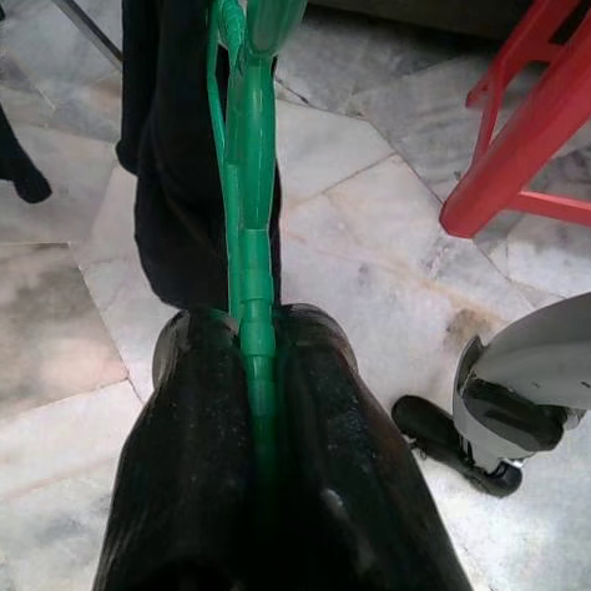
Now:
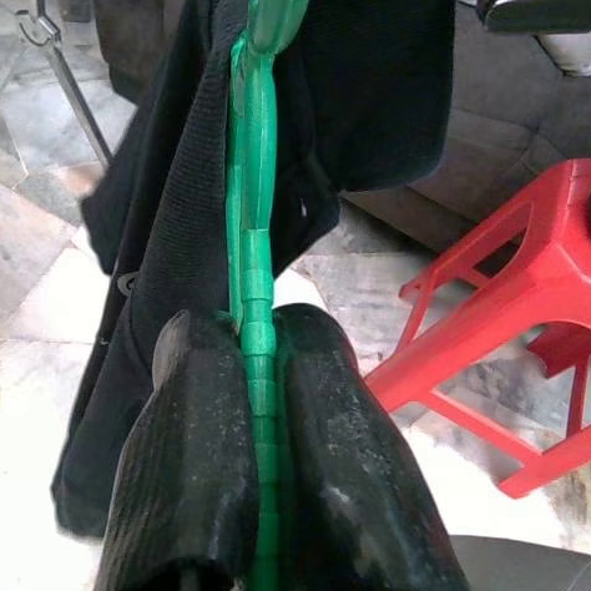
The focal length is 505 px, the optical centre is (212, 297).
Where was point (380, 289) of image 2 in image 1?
[444, 106]
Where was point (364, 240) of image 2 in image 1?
[414, 57]
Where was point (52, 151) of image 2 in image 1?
[70, 76]
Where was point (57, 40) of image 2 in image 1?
out of view
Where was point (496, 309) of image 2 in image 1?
[578, 76]
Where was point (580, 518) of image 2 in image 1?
out of view
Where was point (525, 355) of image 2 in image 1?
out of view
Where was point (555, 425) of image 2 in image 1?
out of view
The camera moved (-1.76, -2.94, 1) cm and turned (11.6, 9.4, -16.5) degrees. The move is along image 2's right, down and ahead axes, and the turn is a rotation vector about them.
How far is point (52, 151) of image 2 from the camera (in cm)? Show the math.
In image 1: (70, 76)
Lens distortion: small
With the camera's turn undone = (70, 76) rotated by (-11.6, -9.4, 16.5) degrees = (45, 139)
Shift in y = 139 - 151 = -12 px
Pixels from centre = 139 - 297 = -158 px
Depth = (focal length · move down - pixels from centre · move ahead) / shift = (505 · (-2.94) - (-158) · 1) / (-12) = (-1484.7 - (-158)) / (-12) = -1326.7 / (-12) = 110.6 cm
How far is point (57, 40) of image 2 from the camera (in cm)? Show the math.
In image 1: out of view, so can't triangulate
Depth ≈ 82.0 cm
